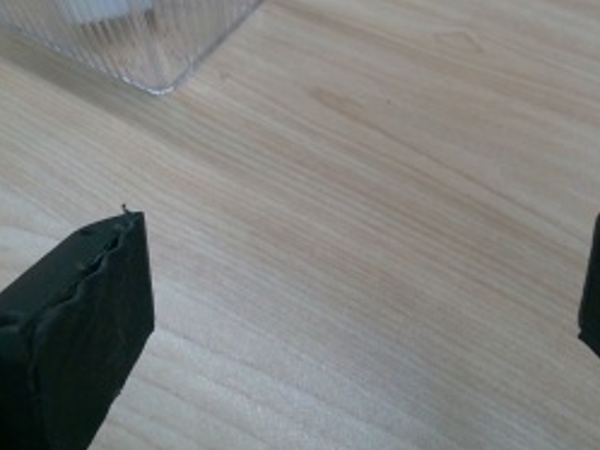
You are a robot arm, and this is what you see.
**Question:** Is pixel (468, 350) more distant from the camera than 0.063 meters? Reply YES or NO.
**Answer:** YES.

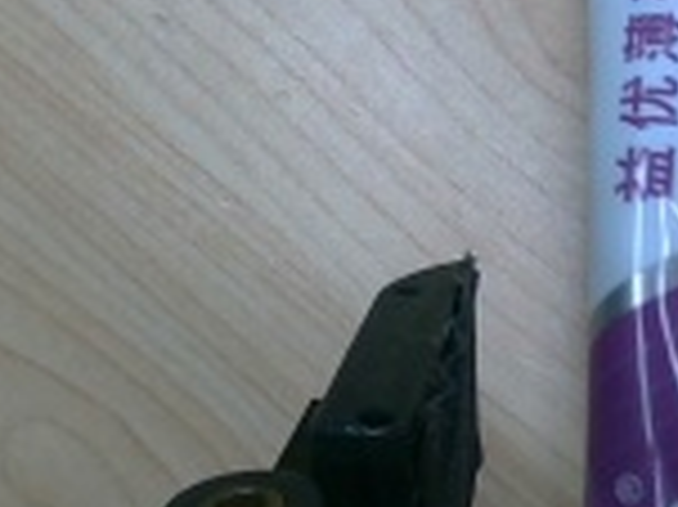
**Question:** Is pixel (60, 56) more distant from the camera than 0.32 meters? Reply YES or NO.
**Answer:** NO.

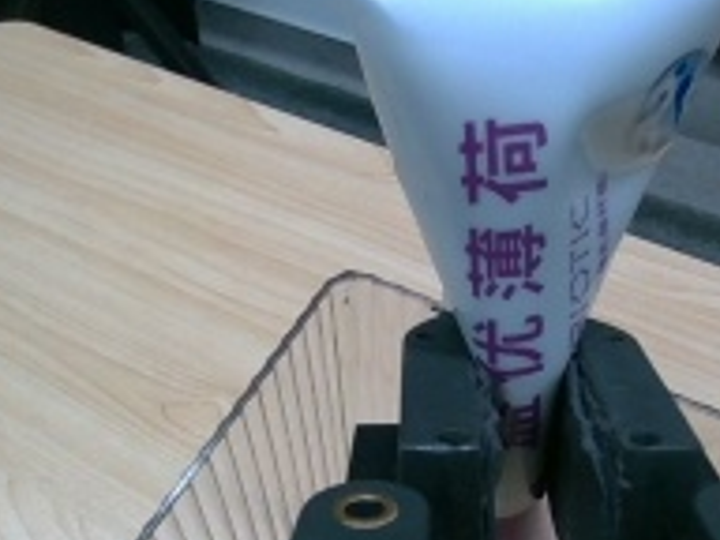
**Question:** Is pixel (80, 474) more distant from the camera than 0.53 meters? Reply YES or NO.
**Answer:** NO.

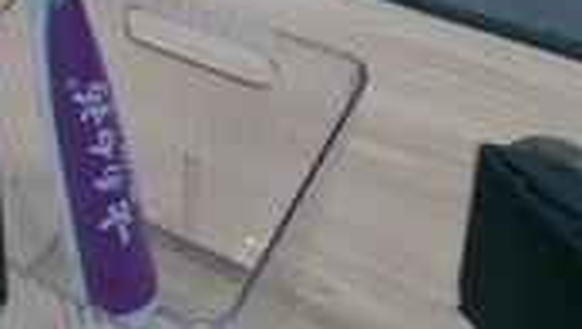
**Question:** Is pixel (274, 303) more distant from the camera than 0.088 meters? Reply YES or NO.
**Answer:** YES.

